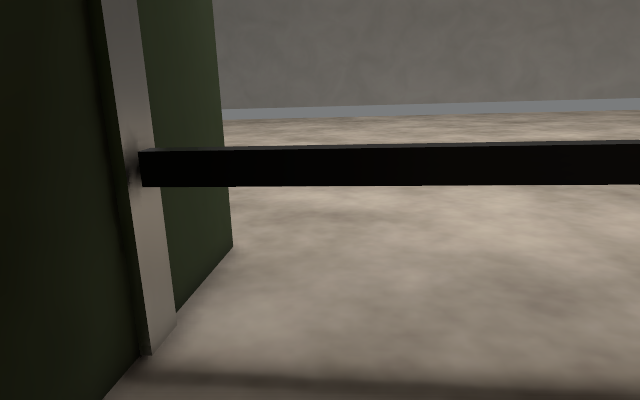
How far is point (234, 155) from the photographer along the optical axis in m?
0.48

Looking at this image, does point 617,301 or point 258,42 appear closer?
point 617,301

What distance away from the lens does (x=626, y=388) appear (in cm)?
44.8

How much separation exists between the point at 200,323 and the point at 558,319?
46.9cm

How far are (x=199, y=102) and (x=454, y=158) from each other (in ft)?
1.43

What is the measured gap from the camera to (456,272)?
2.395 ft

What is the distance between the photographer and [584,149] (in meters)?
0.43

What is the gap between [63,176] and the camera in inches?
15.80

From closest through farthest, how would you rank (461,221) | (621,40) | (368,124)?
(461,221), (368,124), (621,40)

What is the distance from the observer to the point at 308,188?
1352mm

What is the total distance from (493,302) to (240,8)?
6.07 meters

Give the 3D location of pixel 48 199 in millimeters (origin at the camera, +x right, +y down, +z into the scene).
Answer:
(-232, 0, 383)

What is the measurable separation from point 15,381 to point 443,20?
6.12 meters

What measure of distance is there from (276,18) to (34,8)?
597.6 cm

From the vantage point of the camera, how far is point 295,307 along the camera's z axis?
63.3 centimetres

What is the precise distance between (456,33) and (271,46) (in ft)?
7.90

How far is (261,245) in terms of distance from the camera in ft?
2.90

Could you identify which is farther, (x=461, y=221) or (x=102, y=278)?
(x=461, y=221)

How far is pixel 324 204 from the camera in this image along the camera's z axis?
1.17 meters

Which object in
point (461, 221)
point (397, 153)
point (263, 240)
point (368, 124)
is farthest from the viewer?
point (368, 124)

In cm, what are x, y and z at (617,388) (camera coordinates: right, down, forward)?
(29.8, 18.9, 44.9)

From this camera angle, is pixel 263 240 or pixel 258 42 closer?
pixel 263 240

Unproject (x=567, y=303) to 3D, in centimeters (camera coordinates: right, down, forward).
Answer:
(34.2, 14.3, 61.9)
